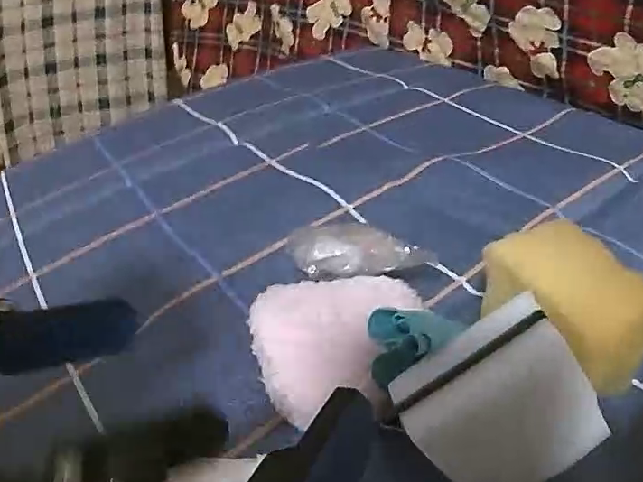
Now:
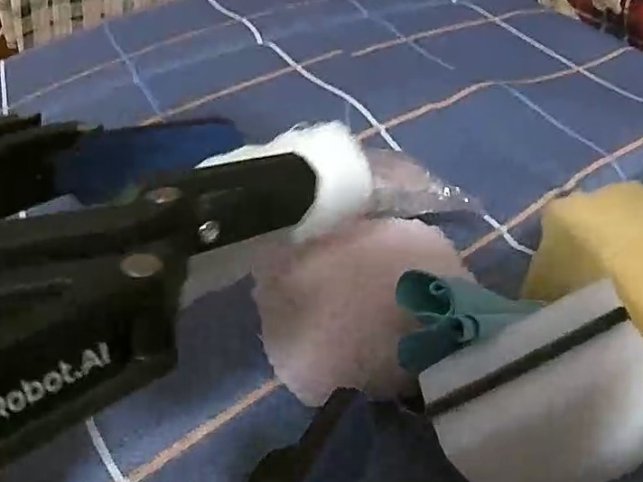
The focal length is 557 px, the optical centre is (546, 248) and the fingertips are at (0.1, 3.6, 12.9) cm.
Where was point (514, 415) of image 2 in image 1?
[466, 408]
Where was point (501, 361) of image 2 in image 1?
[449, 365]
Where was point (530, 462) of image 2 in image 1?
[486, 448]
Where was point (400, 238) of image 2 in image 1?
[370, 290]
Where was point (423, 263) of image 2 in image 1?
[389, 307]
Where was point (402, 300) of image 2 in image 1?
[373, 331]
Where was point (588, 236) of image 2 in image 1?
[522, 270]
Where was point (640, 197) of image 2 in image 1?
[566, 231]
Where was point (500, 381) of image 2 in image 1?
[449, 380]
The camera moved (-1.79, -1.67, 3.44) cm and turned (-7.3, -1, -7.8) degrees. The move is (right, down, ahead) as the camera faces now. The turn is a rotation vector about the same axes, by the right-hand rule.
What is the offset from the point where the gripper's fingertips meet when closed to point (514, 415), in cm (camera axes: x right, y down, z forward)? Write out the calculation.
Same point in image 1: (466, 408)
Lens distortion: small
Without the rotation = (466, 408) rotated by (7.3, 1, 7.8) degrees = (462, 322)
Parallax in y = 322 - 415 = -93 px
Pixels from centre = 322 - 248 = 74 px
Depth = (focal length * move down - pixels from centre * move ahead) / parallax = (557 * (-1.67) - 74 * 3.44) / (-93) = (-930.19 - 254.56) / (-93) = -1184.75 / (-93) = 12.7 cm
Right of the camera = (x - centre x) * depth / focal length = (514 - 546) * 12.7 / 557 = -0.7 cm
Down from the camera = (y - centre y) * depth / focal length = (415 - 248) * 12.7 / 557 = 3.8 cm
Offset = (right, down, depth) - fingertips = (-0.7, 3.8, 12.7) - (0.1, 3.6, 12.9) = (-0.8, 0.2, -0.2) cm
Is that point where the fingertips would close? yes
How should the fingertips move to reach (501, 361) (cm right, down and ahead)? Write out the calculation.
Same point in image 1: (449, 365)
Lens distortion: small
Without the rotation = (449, 365) rotated by (7.3, 1, 7.8) degrees = (451, 279)
Parallax in y = 279 - 361 = -82 px
Pixels from centre = 279 - 248 = 31 px
Depth = (focal length * move down - pixels from centre * move ahead) / parallax = (557 * (-1.67) - 31 * 3.44) / (-82) = (-930.19 - 106.64) / (-82) = -1036.83 / (-82) = 12.6 cm
Right of the camera = (x - centre x) * depth / focal length = (501 - 546) * 12.6 / 557 = -1.0 cm
Down from the camera = (y - centre y) * depth / focal length = (361 - 248) * 12.6 / 557 = 2.6 cm
Offset = (right, down, depth) - fingertips = (-1.0, 2.6, 12.6) - (0.1, 3.6, 12.9) = (-1.1, -1.0, -0.3) cm
Is that point where the fingertips would close? maybe
